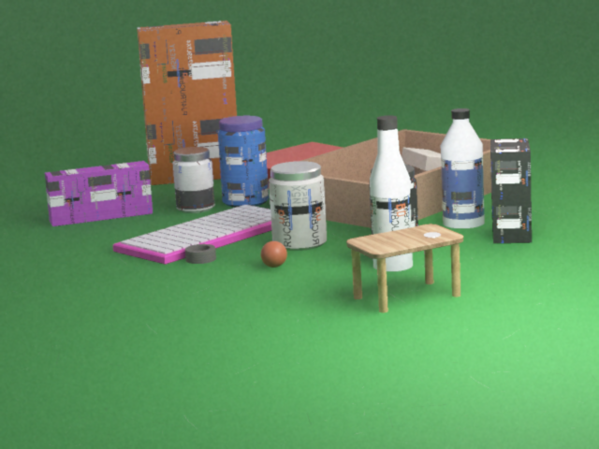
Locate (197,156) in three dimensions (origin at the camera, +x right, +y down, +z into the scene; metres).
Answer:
(-0.180, -0.119, 2.689)

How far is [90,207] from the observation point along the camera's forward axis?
2.692 meters

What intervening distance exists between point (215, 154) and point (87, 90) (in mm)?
1178

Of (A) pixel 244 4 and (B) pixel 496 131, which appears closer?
(B) pixel 496 131

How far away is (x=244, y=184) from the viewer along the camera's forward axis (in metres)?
2.718

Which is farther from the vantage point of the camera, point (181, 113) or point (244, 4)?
point (244, 4)

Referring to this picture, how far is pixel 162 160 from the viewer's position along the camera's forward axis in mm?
2932

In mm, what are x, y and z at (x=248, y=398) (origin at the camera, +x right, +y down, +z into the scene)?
(-61, 210, 1839)

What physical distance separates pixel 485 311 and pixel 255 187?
2.396 ft

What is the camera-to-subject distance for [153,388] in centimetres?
189.0

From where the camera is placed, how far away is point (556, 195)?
270.0 cm

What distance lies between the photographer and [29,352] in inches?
80.59

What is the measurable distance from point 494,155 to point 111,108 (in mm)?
1575

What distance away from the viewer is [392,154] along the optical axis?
2.278m

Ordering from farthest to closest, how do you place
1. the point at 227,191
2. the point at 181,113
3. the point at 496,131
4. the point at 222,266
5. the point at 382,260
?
1. the point at 496,131
2. the point at 181,113
3. the point at 227,191
4. the point at 222,266
5. the point at 382,260

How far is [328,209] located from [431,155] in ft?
0.749

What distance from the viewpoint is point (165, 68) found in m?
2.889
